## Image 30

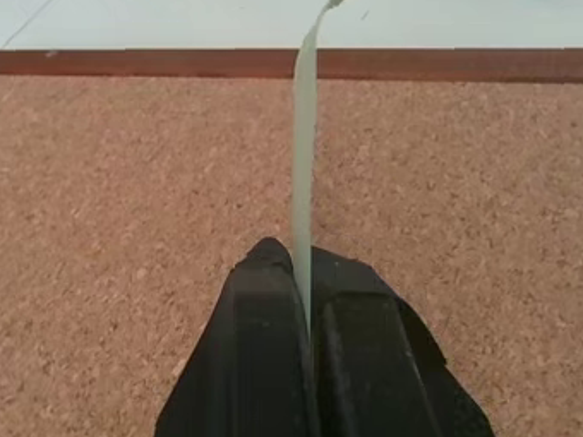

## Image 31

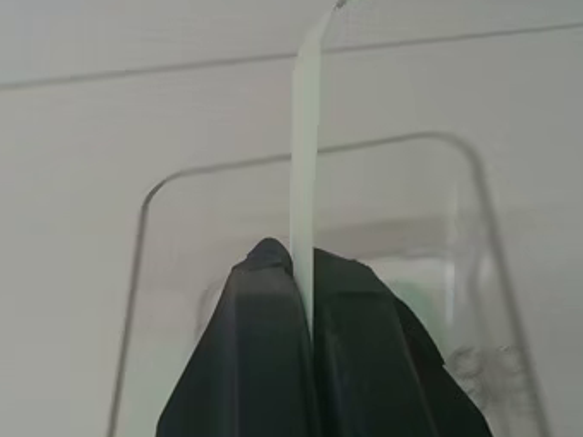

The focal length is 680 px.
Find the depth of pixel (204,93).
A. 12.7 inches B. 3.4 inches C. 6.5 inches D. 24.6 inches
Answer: A
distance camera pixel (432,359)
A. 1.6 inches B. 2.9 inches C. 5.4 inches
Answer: B
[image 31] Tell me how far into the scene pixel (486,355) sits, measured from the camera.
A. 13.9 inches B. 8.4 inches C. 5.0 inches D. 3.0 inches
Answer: B
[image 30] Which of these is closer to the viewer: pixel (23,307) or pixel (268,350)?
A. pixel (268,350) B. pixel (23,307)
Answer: A
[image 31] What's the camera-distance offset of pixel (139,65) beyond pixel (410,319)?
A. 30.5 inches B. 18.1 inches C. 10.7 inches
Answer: C
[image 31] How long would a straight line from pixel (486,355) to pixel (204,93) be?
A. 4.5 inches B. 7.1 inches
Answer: B
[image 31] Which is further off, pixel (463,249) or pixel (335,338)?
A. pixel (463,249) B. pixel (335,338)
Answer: A
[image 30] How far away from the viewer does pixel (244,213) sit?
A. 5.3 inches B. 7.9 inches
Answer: B
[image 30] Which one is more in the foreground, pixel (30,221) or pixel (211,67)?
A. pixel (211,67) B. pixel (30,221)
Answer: B
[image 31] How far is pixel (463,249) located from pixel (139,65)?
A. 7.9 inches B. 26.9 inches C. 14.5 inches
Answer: A
